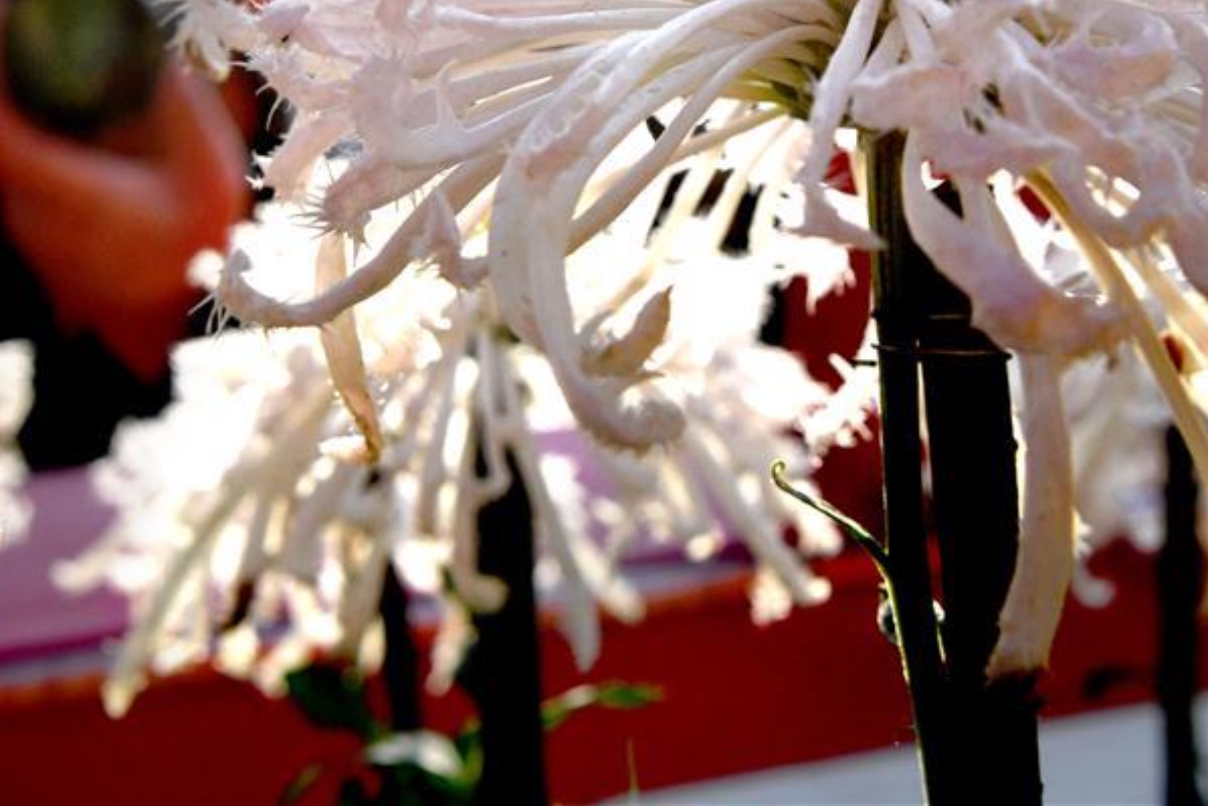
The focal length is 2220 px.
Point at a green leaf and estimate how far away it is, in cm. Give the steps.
Pixel: (598, 699)
Opposite edges: (540, 710), (659, 689)
Size in pixels = √((659 - 540)² + (710 - 689)²) = 121 px
Real size ≈ 2.7 cm
Depth = focal length × real size / size in pixels = 2220 × 2.7 / 121 = 49.5 cm
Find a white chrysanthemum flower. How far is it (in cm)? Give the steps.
Pixel: (449, 433)
Opposite edges: (61, 572), (819, 390)
Size in pixels = √((819 - 61)² + (572 - 390)²) = 780 px
Real size ≈ 18.1 cm
Depth = focal length × real size / size in pixels = 2220 × 18.1 / 780 = 51.5 cm
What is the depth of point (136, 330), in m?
1.10
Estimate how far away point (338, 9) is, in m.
0.36
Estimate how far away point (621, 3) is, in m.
0.37
